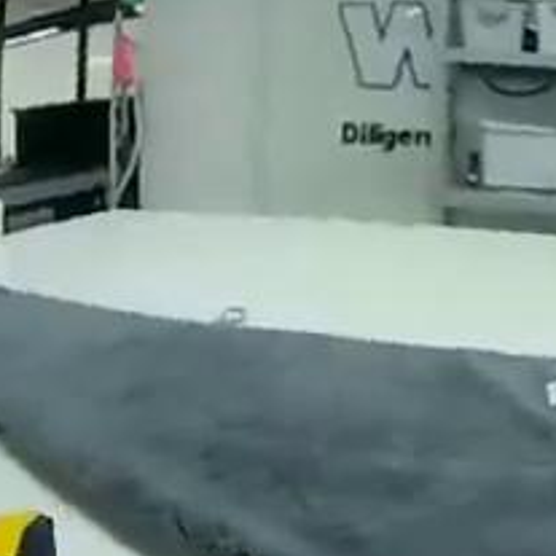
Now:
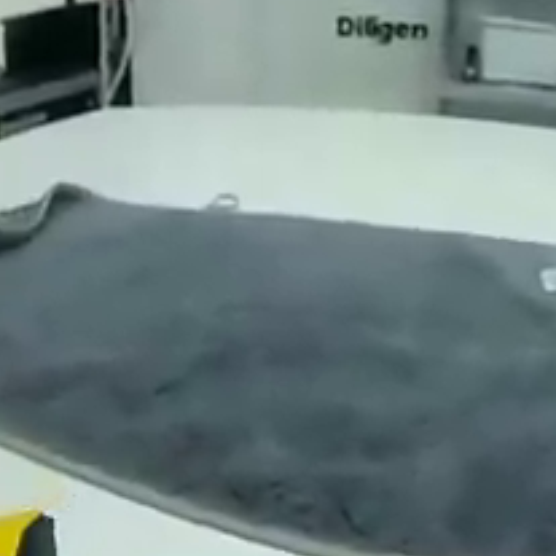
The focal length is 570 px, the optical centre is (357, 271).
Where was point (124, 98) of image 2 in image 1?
[132, 199]
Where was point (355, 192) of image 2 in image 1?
[360, 307]
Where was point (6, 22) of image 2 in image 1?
[18, 113]
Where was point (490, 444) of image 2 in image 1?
out of view
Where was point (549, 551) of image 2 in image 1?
out of view
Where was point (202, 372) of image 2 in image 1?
[210, 488]
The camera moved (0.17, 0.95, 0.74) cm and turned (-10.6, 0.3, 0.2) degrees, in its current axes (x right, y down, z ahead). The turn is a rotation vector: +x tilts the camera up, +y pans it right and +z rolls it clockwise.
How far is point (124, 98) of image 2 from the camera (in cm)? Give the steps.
Match in image 1: (132, 199)
Lens distortion: too large to triangulate
Depth ≈ 294.2 cm
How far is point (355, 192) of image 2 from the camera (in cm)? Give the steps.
Match in image 1: (360, 307)
Lens distortion: small
With the camera's turn undone = (360, 307) rotated by (10.6, -0.3, -0.2) degrees = (357, 201)
Shift in y = 201 - 192 = 9 px, too small to triangulate
Depth ≈ 60.3 cm
